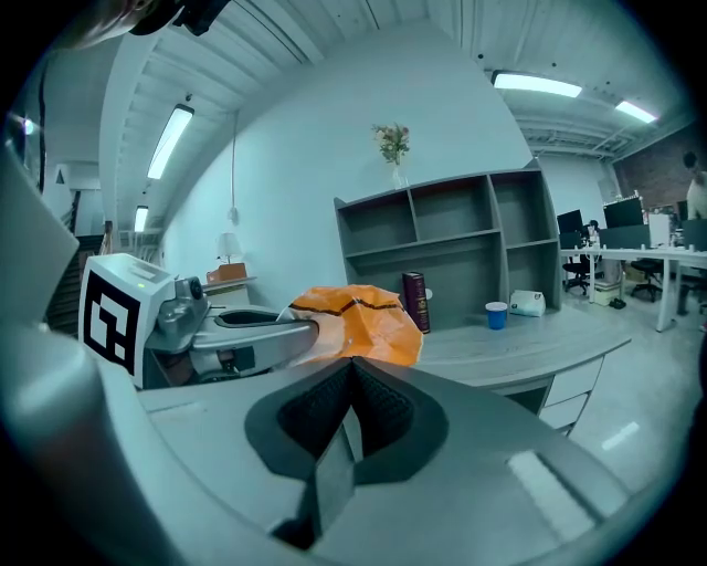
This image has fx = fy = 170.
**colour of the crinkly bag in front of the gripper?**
mostly orange

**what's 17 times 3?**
17 times 3 is 51.

**Which of the spot at <491, 290> and the pack @ <357, 322> is the camera farther from? Use a full sentence.**
Of the pair the spot at <491, 290> and the pack @ <357, 322>, the one farther out is the spot at <491, 290>.

**Which is closer to where the photo was taken from, the spot at <309, 197> or the spot at <470, 205>? Use a full sentence.**
Between the spot at <309, 197> and the spot at <470, 205>, the one more in the foreground is the spot at <470, 205>.

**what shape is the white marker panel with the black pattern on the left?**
It's roughly square.

**how far is the spot at <449, 229> from the spot at <491, 290> in real life
I need it in millimeters. Use a full sentence.**
distance from the spot at <491, 290> to the spot at <449, 229> is roughly 324 mm

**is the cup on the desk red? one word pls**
Blue

**What is the direct line distance between the spot at <303, 271> and the pack @ <357, 322>? I need it in millimeters. Use a full sentence.**
The straight-line distance between the spot at <303, 271> and the pack @ <357, 322> is 863 mm.

